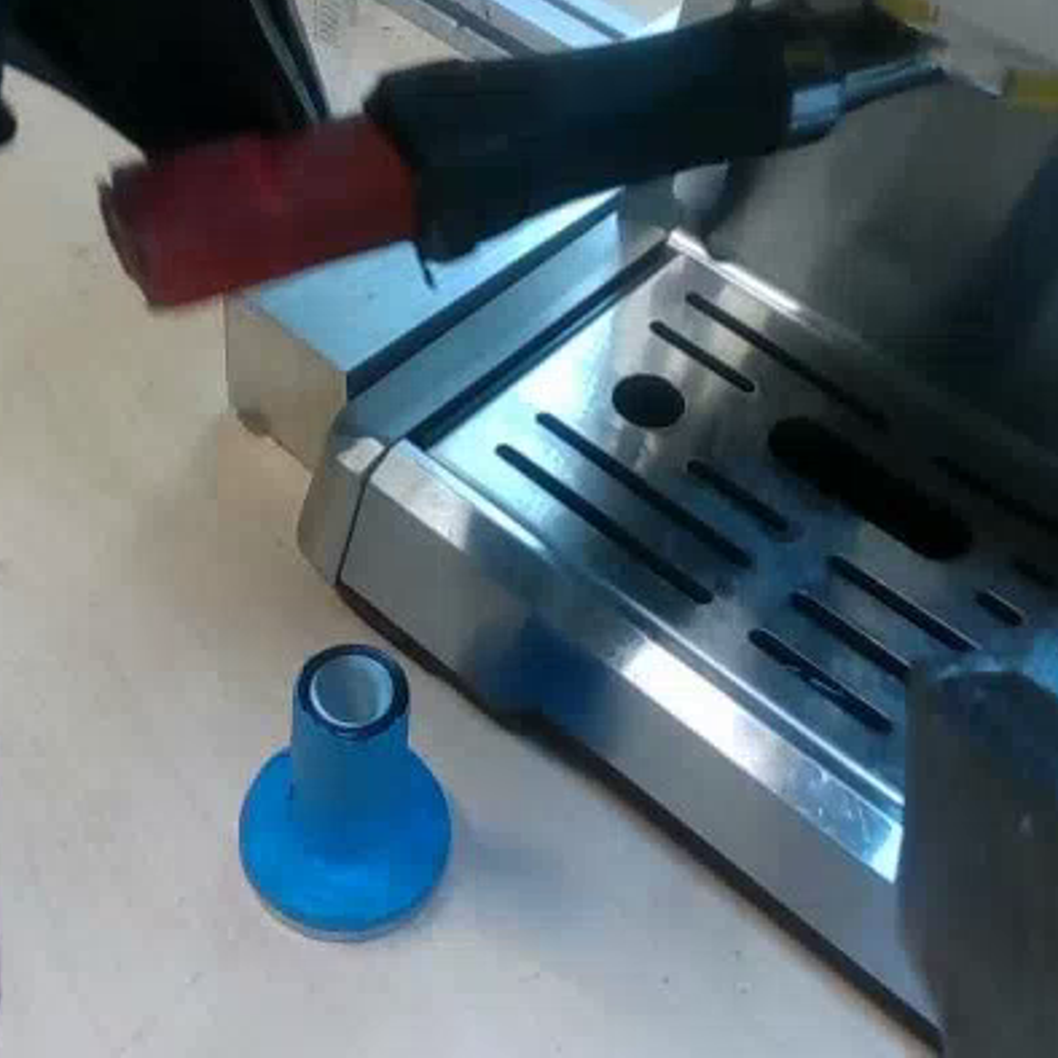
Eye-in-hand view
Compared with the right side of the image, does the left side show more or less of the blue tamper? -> More.
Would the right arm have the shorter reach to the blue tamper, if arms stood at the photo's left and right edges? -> No.
